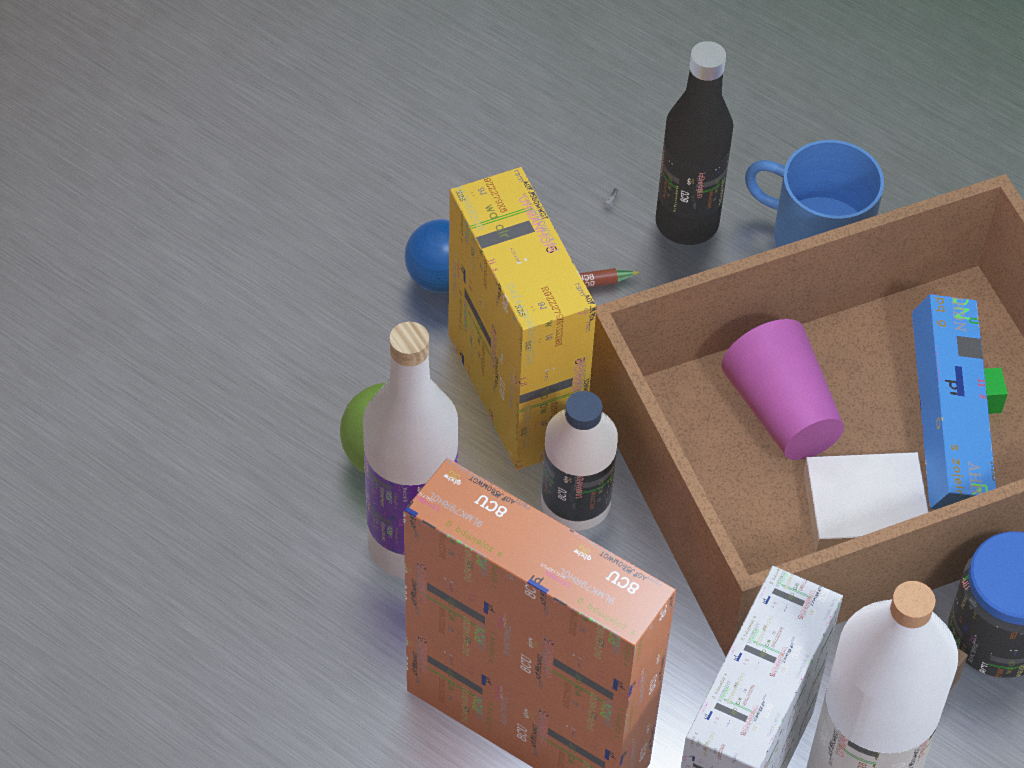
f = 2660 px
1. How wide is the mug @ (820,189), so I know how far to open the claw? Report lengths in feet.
0.4 feet
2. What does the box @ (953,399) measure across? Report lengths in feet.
0.2 feet
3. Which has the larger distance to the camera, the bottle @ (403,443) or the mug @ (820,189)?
The mug
